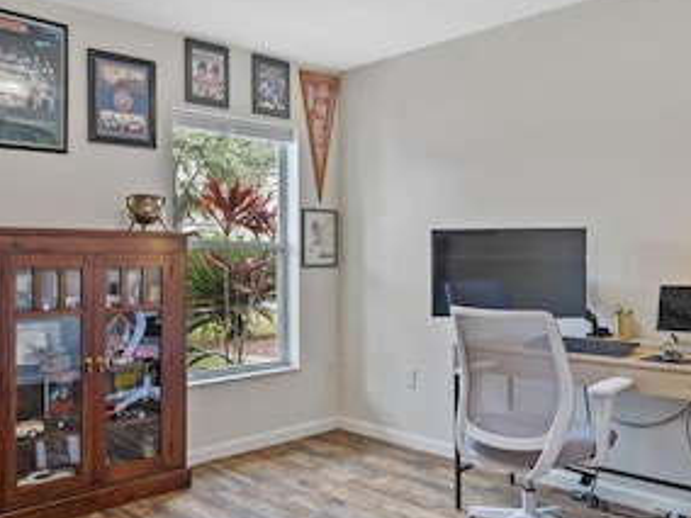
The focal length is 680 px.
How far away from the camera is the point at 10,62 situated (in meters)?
3.22

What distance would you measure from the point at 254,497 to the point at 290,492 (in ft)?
0.61

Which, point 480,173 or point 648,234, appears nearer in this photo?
point 648,234

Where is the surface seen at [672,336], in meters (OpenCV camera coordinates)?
(1.46, 0.35, 3.02)

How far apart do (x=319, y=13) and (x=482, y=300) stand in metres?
1.68

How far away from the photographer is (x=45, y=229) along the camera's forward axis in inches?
118

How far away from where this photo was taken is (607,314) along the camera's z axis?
129 inches

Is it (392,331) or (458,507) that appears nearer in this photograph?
(458,507)

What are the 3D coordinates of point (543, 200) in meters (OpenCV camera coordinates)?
(1.04, -0.31, 3.57)

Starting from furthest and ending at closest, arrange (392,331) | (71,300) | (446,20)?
1. (392,331)
2. (446,20)
3. (71,300)

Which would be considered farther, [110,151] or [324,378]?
[324,378]

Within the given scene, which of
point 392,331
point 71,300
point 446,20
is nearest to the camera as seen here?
point 71,300

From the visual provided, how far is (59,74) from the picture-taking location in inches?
133

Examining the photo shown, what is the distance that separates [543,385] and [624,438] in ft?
3.31

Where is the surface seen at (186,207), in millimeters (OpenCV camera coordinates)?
(-930, -297, 3974)

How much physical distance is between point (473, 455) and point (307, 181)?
2384 mm

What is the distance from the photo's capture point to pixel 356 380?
4.53 m

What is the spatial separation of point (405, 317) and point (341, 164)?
1.16m

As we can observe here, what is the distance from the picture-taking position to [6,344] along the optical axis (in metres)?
2.89

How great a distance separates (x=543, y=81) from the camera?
141 inches

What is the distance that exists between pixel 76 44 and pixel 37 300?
133 cm

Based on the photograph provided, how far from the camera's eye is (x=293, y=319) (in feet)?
14.5

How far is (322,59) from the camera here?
4365 mm
